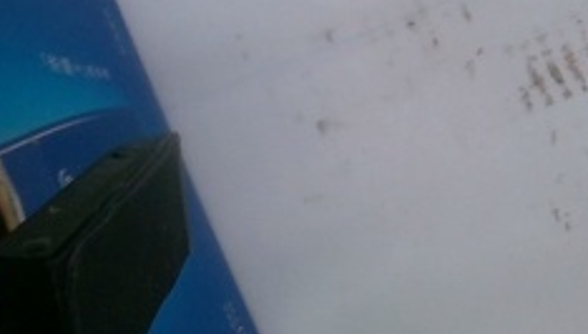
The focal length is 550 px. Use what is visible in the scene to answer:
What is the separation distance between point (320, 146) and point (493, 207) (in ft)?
0.345

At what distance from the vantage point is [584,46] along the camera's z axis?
0.950 ft

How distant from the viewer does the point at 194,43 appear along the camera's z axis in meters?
0.308

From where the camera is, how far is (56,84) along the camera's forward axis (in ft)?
0.666

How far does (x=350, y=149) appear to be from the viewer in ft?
1.010

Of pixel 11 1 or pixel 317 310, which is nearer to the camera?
pixel 11 1

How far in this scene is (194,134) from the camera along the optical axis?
12.37 inches

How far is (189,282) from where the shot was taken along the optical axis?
0.258 meters

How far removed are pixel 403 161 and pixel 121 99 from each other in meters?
0.151

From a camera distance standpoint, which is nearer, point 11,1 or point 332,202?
point 11,1

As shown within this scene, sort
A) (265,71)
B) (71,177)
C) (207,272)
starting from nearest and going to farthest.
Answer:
1. (71,177)
2. (207,272)
3. (265,71)

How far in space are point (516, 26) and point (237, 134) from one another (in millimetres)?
169

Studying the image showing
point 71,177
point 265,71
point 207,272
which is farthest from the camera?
point 265,71

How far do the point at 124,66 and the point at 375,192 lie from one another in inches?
5.86

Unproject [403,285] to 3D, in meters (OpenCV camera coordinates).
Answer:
(0.063, 0.068, 0.314)

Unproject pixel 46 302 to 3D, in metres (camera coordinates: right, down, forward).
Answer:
(-0.028, 0.015, 0.067)

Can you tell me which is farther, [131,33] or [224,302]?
[131,33]

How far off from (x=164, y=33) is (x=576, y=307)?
0.930ft

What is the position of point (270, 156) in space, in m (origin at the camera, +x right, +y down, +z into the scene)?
(-0.013, -0.006, 0.312)

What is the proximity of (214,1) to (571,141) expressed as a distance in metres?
0.217

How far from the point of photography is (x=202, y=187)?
12.50 inches

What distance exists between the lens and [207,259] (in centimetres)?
29.0

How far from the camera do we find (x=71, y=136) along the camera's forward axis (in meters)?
0.199
